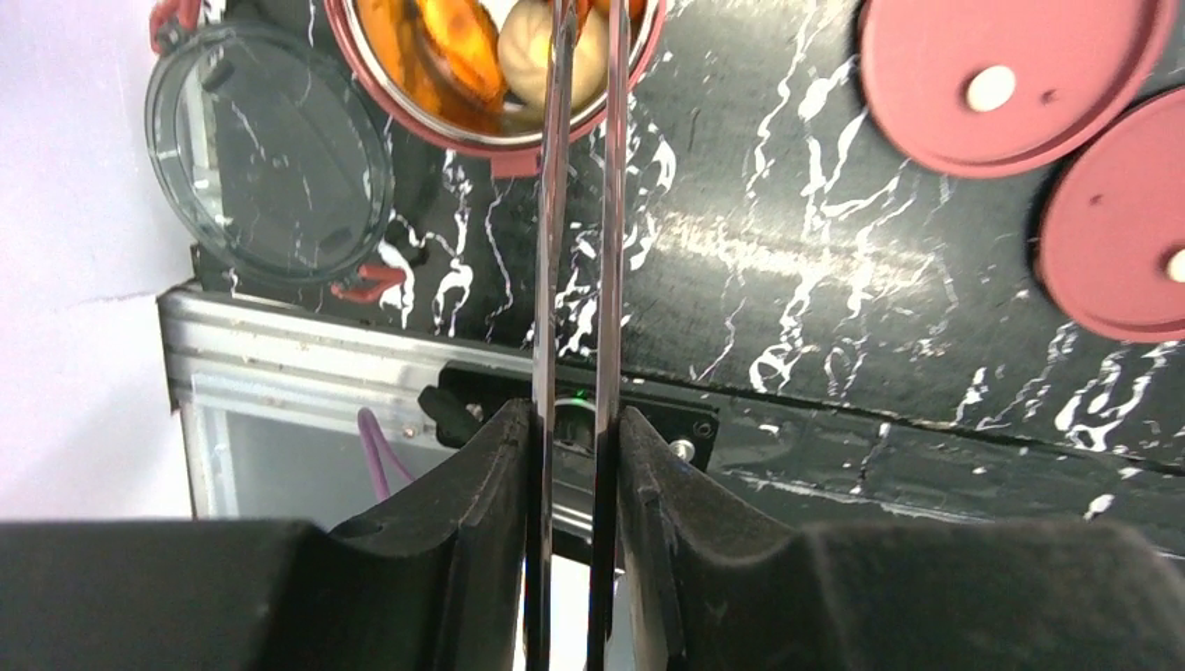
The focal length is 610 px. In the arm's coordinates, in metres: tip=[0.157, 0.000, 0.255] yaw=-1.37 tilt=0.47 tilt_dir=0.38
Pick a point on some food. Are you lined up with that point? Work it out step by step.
Food: pixel (524, 41)
Where the gripper would land: (613, 210)
Error right in the image ≈ -0.044 m
Error up in the image ≈ 0.093 m
Image right, in the arm's axes = (cos(yaw), sin(yaw)) = (cos(-1.37), sin(-1.37)) = (0.199, -0.980)
Image up, in the arm's axes = (-sin(yaw), cos(yaw)) = (0.980, 0.199)
Move = error right * image right + error up * image up = -0.044 * (0.199, -0.980) + 0.093 * (0.980, 0.199) = (0.082, 0.062) m
New position = tip + move = (0.157, 0.000) + (0.082, 0.062) = (0.239, 0.062) m
Length of the move = sqrt(0.082^2 + 0.062^2) = 0.103 m
Lined up (within 0.02 m)? 0.103 >= 0.02, so no
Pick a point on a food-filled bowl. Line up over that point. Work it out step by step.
Food-filled bowl: pixel (446, 56)
Where the gripper would land: (613, 210)
Error right in the image ≈ -0.092 m
Error up in the image ≈ 0.086 m
Image right, in the arm's axes = (cos(yaw), sin(yaw)) = (cos(-1.37), sin(-1.37)) = (0.199, -0.980)
Image up, in the arm's axes = (-sin(yaw), cos(yaw)) = (0.980, 0.199)
Move = error right * image right + error up * image up = -0.092 * (0.199, -0.980) + 0.086 * (0.980, 0.199) = (0.066, 0.107) m
New position = tip + move = (0.157, 0.000) + (0.066, 0.107) = (0.223, 0.107) m
Length of the move = sqrt(0.066^2 + 0.107^2) = 0.126 m
Lined up before moving (within 0.02 m)? 0.126 >= 0.02, so no
